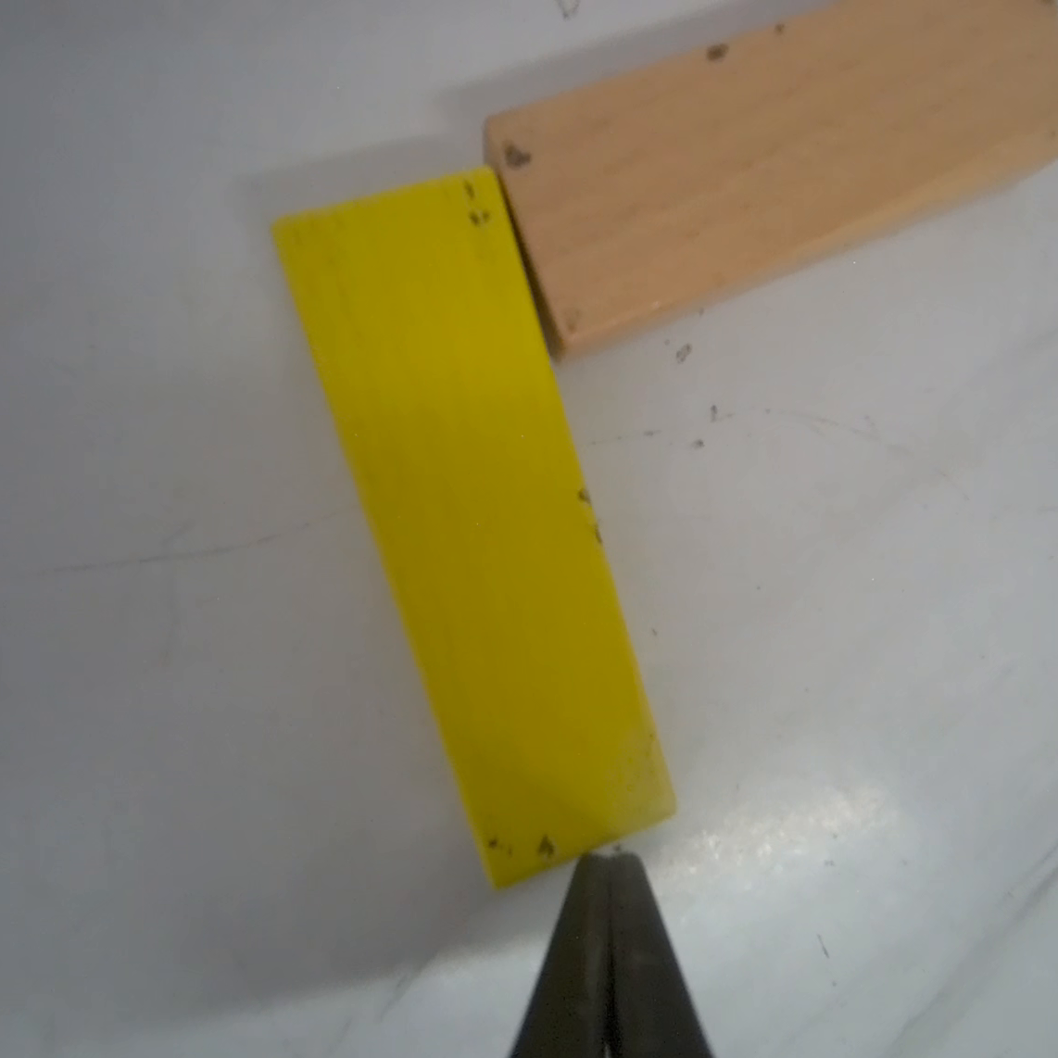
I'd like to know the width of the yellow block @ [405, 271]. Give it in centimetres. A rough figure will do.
I'd say 3 cm.
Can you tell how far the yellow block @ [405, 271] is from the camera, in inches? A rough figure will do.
Roughly 3 in from the viewpoint.
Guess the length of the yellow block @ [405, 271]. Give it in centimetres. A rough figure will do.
That's around 9 cm.
